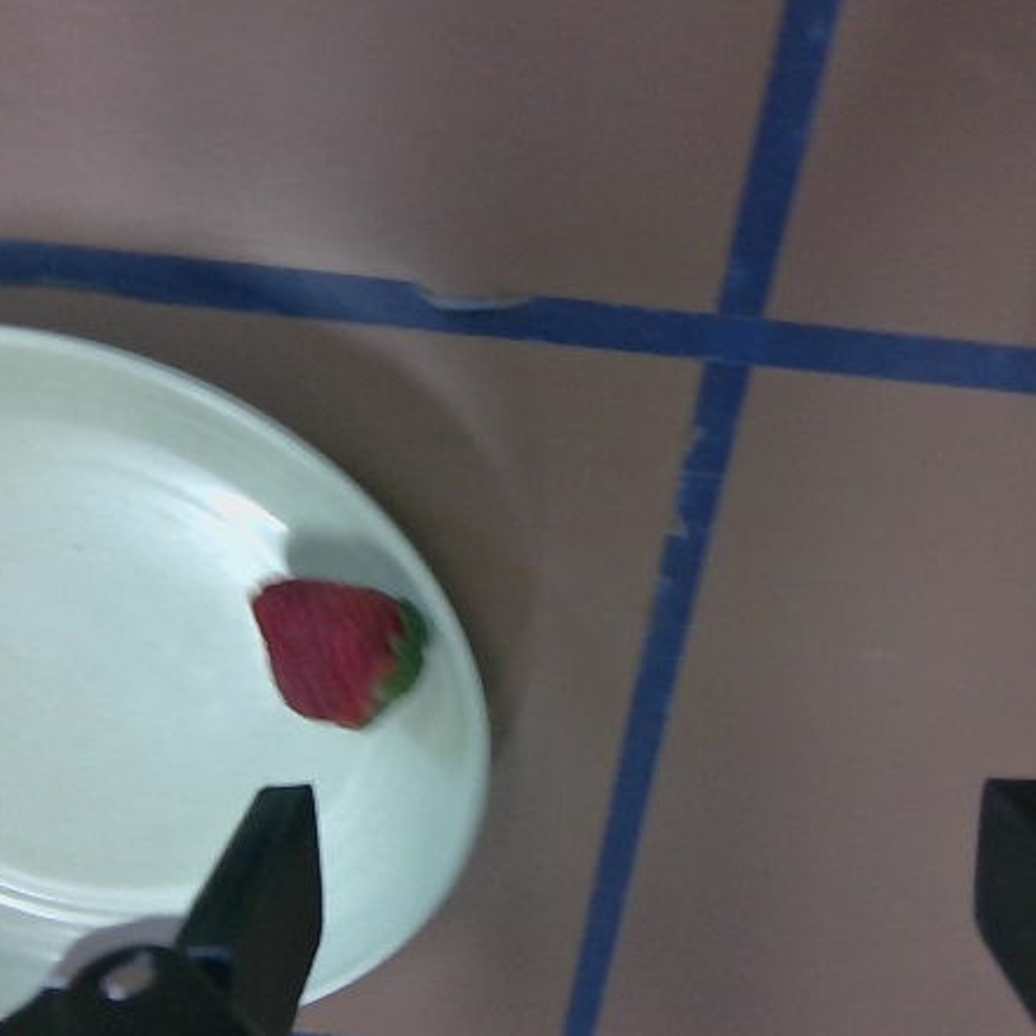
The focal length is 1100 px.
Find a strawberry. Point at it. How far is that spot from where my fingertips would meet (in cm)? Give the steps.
Where the fingertips would meet: at (644, 810), depth ≈ 15.9 cm
Strawberry: at (341, 642), depth ≈ 22.3 cm
Forward = object depth − fingertip depth = 22.3 − 15.9 = 6.4 cm
Right of the fingertips ≈ -5.7 cm
Down from the fingertips ≈ -1.9 cm
Distance = √(forward² + right² + down²) = √(6.4² + (-5.7)² + (-1.9)²) = 8.8 cm
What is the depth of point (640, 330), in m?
0.22
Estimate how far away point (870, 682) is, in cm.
26.1
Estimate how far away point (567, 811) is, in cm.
28.3
